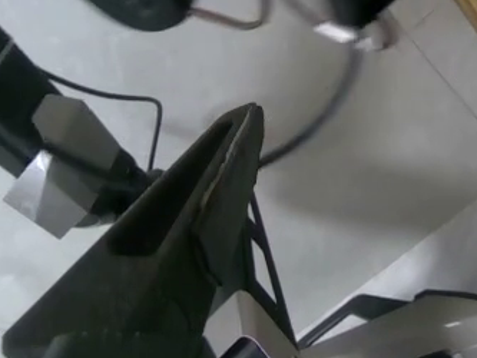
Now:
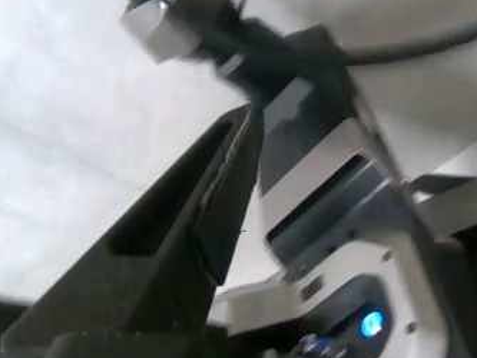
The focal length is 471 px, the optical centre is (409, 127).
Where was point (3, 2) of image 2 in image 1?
out of view
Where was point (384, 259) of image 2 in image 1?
out of view
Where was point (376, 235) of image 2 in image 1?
out of view
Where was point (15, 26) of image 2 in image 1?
out of view
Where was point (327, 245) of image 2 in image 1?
out of view
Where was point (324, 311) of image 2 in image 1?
out of view
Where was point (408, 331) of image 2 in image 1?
out of view
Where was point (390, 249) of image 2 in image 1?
out of view
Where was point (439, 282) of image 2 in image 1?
out of view
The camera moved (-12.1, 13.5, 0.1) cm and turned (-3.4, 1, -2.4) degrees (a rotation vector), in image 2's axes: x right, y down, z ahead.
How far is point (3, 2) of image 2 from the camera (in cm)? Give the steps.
Match in image 1: out of view, so can't triangulate
Depth by eye ≈ 55.2 cm
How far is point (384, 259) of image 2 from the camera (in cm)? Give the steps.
Match in image 1: out of view, so can't triangulate
Depth by eye ≈ 37.1 cm
